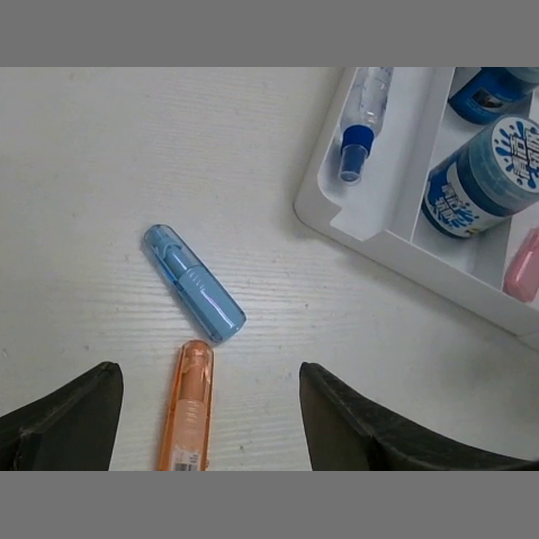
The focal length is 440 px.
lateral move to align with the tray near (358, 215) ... right by 0.11 m
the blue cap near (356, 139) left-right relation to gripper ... right
